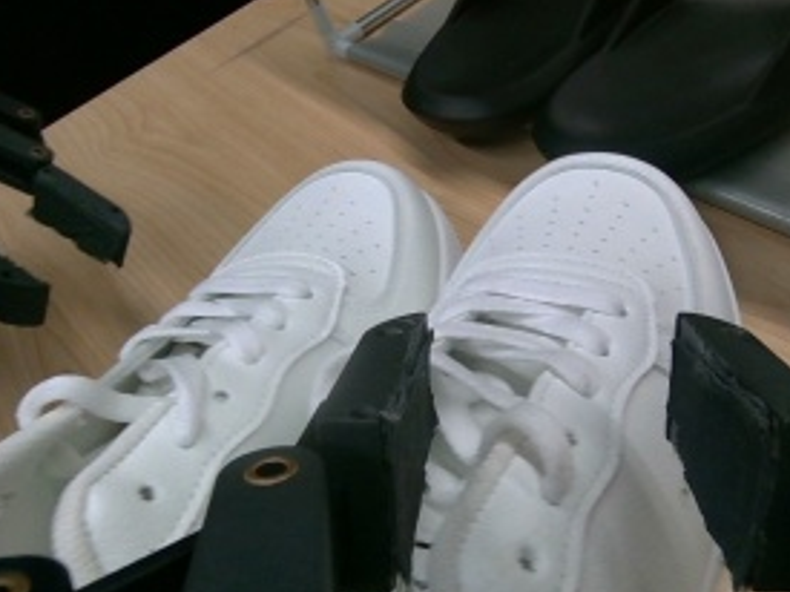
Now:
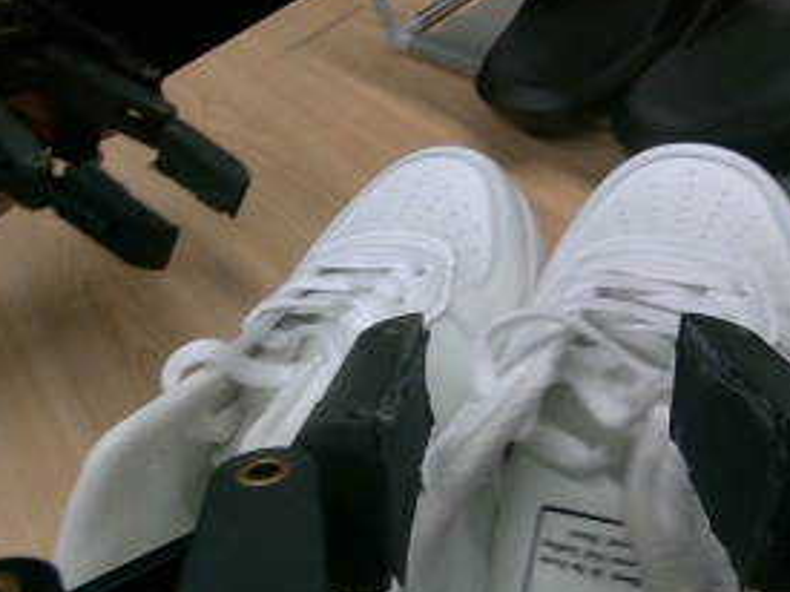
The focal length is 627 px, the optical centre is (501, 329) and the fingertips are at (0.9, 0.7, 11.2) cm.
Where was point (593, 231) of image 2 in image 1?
[489, 248]
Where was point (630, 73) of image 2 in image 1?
[555, 78]
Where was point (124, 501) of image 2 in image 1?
out of view
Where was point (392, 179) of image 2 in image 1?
[300, 196]
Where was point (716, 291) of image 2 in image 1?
[595, 312]
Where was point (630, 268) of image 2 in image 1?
[511, 289]
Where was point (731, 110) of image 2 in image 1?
[650, 115]
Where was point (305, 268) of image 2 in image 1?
[194, 294]
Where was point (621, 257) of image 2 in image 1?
[506, 277]
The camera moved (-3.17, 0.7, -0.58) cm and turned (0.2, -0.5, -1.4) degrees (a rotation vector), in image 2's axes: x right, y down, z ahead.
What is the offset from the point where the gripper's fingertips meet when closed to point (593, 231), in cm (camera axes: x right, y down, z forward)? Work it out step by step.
Same point in image 1: (489, 248)
Lens distortion: small
Without the rotation = (489, 248) rotated by (-0.2, 0.5, 1.4) degrees = (496, 250)
Shift in x = 496 - 593 = -97 px
Pixels from centre = 496 - 501 = -5 px
Depth = (focal length · move right - pixels from centre · move ahead) / shift = (627 · (-3.17) - (-5) · (-0.58)) / (-97) = (-1987.59 - 2.9) / (-97) = -1990.49 / (-97) = 20.5 cm
Right of the camera = (x - centre x) · depth / focal length = (593 - 501) · 20.5 / 627 = 3.0 cm
Down from the camera = (y - centre y) · depth / focal length = (231 - 329) · 20.5 / 627 = -3.2 cm
From the fingertips = (right, down, depth) - fingertips = (3.0, -3.2, 20.5) - (0.9, 0.7, 11.2) = (2.1, -3.9, 9.3) cm
Would closing now pinch that exact spot? no
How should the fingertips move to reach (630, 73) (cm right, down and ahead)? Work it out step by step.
Same point in image 1: (555, 78)
Lens distortion: small
Without the rotation = (555, 78) rotated by (-0.2, 0.5, 1.4) degrees = (567, 82)
Shift in x = 567 - 630 = -63 px
Pixels from centre = 567 - 501 = 66 px
Depth = (focal length · move right - pixels from centre · move ahead) / shift = (627 · (-3.17) - 66 · (-0.58)) / (-63) = (-1987.59 - (-38.28)) / (-63) = -1949.31 / (-63) = 30.9 cm
Right of the camera = (x - centre x) · depth / focal length = (630 - 501) · 30.9 / 627 = 6.4 cm
Down from the camera = (y - centre y) · depth / focal length = (73 - 329) · 30.9 / 627 = -12.6 cm
From the fingertips = (right, down, depth) - fingertips = (6.4, -12.6, 30.9) - (0.9, 0.7, 11.2) = (5.5, -13.3, 19.7) cm
Would closing now pinch that exact spot? no
